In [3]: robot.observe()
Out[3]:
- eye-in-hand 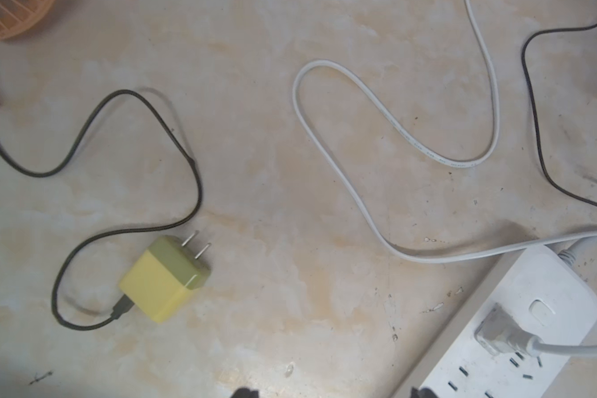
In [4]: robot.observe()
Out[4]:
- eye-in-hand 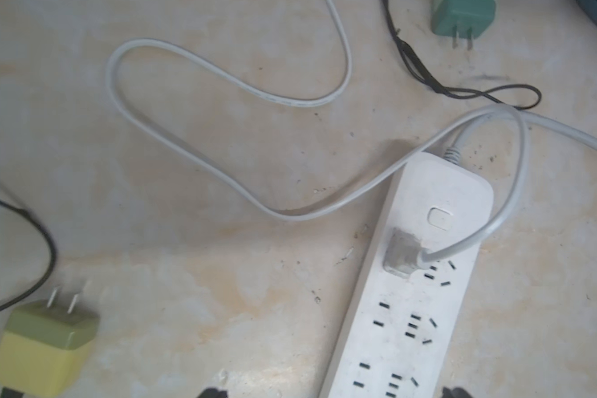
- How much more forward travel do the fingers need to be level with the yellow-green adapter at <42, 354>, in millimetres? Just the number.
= 61
